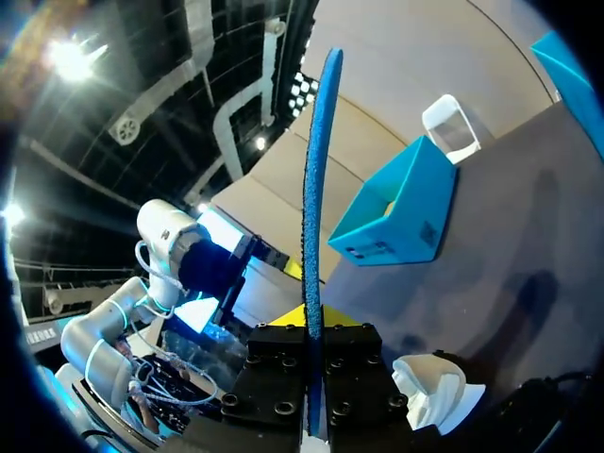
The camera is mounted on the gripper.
(1) Is the spot at (322,236) or is the spot at (276,86) the farther one from the camera? Tell me briefly.
Solution: The spot at (276,86) is the farther one.
(2) how far away is the spot at (405,154) from the camera in this shot
Tell me briefly.
Solution: Roughly 0.51 metres.
(3) depth of the spot at (191,318)
Tell me briefly.
Solution: 1.43 metres from the camera.
(4) Report the depth value at the spot at (350,158). Tell me briefly.
Solution: Approximately 2.42 metres.
(5) Is the spot at (226,377) less than 1 metre away from where the picture was taken?
Solution: No.
(6) At what distance from the camera does the spot at (372,128) appear? Tell me briefly.
Solution: 2.32 metres from the camera.
